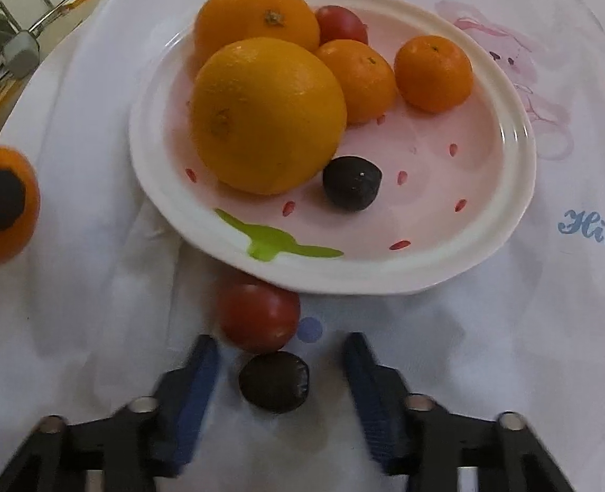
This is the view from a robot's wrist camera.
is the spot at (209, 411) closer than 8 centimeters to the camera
No.

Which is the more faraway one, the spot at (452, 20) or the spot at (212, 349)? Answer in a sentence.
In terms of distance to the camera, between the spot at (452, 20) and the spot at (212, 349) the larger belongs to the spot at (452, 20).

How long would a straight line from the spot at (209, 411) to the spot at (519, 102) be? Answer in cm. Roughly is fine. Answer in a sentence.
In the real scene, the spot at (209, 411) and the spot at (519, 102) are separated by 21 centimeters, point to point.

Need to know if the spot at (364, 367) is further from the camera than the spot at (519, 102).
No.

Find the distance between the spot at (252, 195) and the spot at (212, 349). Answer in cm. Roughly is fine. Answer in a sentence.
Going straight from the spot at (252, 195) to the spot at (212, 349) covers 7 centimeters.

